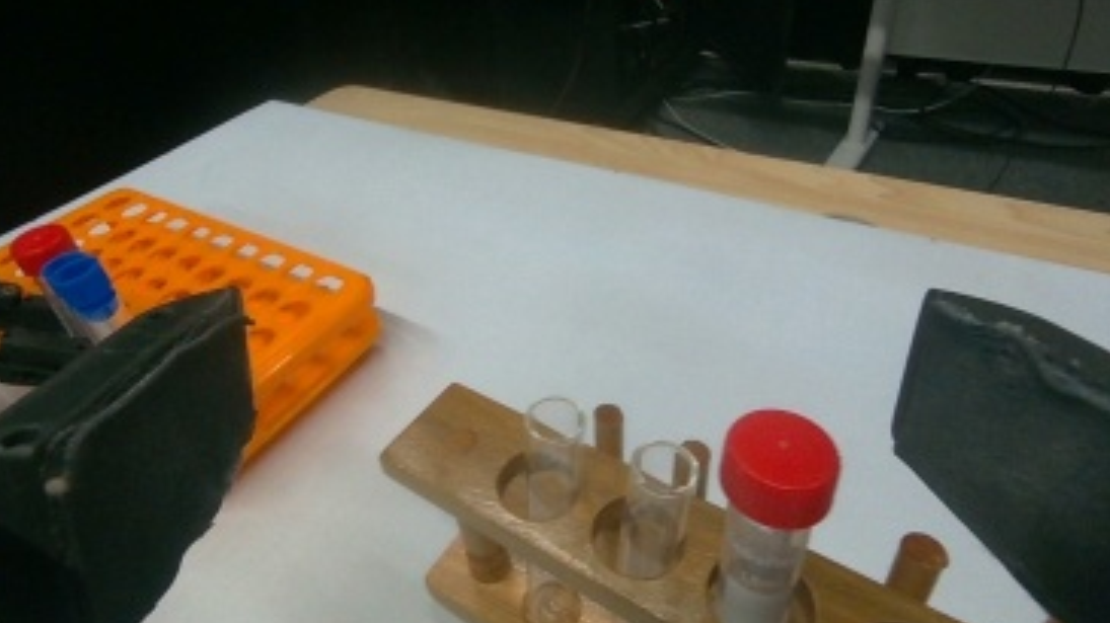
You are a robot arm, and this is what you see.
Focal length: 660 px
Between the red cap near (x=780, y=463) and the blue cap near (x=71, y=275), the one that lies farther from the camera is the blue cap.
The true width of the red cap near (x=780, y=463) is 2.0 centimetres.
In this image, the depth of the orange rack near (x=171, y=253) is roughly 37.9 centimetres.
